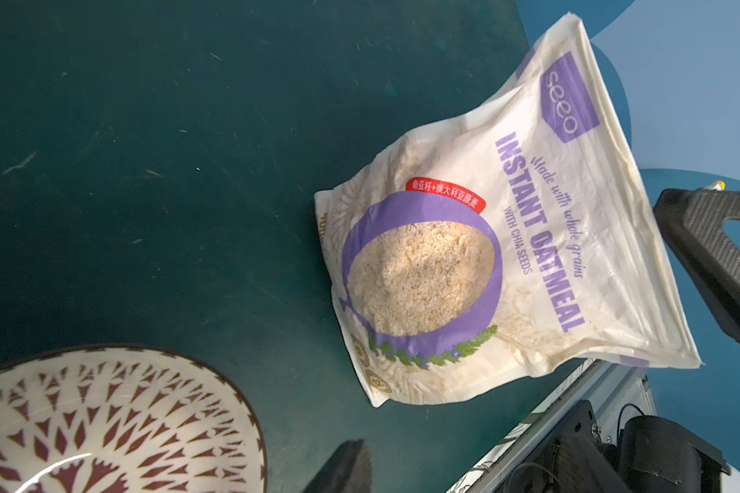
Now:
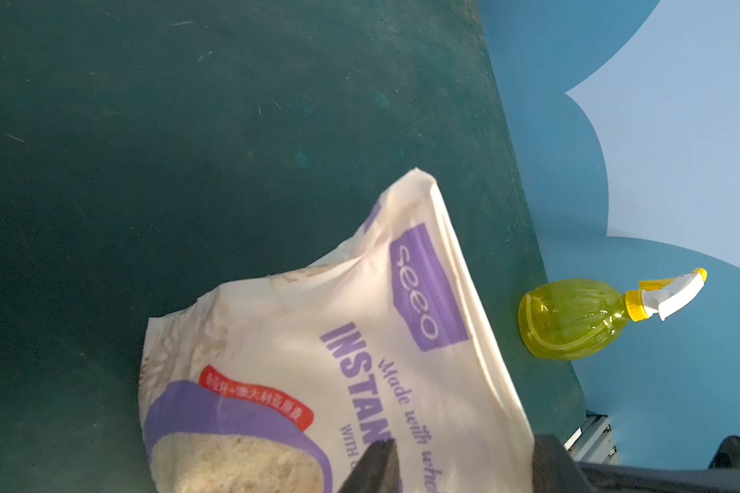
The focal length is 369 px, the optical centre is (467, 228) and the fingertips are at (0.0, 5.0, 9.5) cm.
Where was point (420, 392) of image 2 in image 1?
[562, 172]
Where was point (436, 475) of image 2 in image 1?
[575, 222]
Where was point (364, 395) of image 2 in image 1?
[521, 183]
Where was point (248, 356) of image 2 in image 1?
[440, 167]
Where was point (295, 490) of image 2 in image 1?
[469, 260]
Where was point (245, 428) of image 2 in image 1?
[440, 215]
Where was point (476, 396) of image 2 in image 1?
[603, 165]
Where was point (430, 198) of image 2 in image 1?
[578, 31]
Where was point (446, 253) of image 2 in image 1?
[586, 67]
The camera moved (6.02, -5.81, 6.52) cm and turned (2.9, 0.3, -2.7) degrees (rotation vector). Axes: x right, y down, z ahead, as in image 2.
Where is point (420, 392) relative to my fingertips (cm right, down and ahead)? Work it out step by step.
In image 1: (562, 172)
Lens distortion: small, but non-square pixels can throw off triangulation
Depth ≈ 11.4 cm
Right of the camera ≈ -1.4 cm
Down from the camera ≈ 4.7 cm
From the fingertips = (right, down, depth) − fingertips = (-1.4, 4.7, 11.4) − (0.0, 5.0, 9.5) = (-1.4, -0.3, 1.9) cm
Is that point where the fingertips would close? no
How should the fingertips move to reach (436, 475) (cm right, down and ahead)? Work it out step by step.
In image 1: (575, 222)
Lens distortion: small, but non-square pixels can throw off triangulation
Depth ≈ 11.0 cm
Right of the camera ≈ -0.9 cm
Down from the camera ≈ 6.9 cm
From the fingertips = (right, down, depth) − fingertips = (-0.9, 6.9, 11.0) − (0.0, 5.0, 9.5) = (-0.9, 1.9, 1.5) cm
Is that point where the fingertips would close? no
